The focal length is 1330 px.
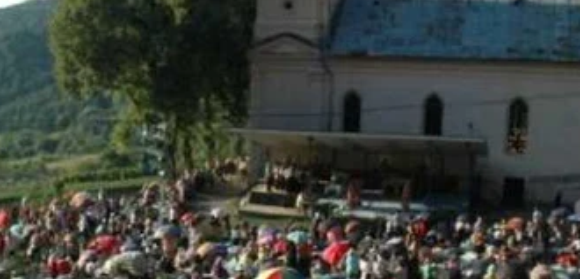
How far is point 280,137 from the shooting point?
139 ft

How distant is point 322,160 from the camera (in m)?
43.3

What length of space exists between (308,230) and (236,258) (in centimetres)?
630

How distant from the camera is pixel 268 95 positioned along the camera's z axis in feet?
148

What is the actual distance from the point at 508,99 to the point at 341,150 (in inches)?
222

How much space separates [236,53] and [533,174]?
438 inches

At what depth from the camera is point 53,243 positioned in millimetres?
30696

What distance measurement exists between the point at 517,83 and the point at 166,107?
12.0 metres

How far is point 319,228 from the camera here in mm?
32743

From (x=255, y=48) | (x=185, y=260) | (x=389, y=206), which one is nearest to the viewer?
(x=185, y=260)

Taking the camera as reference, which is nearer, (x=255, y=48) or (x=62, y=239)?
(x=62, y=239)

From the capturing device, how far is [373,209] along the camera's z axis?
37.5m

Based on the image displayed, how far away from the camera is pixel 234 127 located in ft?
170

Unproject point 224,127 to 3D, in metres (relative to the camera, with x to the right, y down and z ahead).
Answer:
(-2.74, -0.51, 55.11)

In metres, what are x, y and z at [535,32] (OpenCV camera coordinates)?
(7.93, -3.48, 43.77)

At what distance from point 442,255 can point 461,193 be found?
12.8 meters

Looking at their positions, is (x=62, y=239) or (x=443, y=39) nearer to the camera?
(x=62, y=239)

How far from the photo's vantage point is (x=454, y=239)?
32398 millimetres

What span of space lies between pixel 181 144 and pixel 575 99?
18051mm

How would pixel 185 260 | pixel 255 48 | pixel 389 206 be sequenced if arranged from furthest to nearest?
pixel 255 48, pixel 389 206, pixel 185 260

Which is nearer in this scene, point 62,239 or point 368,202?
point 62,239

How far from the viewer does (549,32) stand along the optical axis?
4365 centimetres

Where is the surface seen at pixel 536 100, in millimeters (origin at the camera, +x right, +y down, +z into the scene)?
(7884, -1239, 43203)
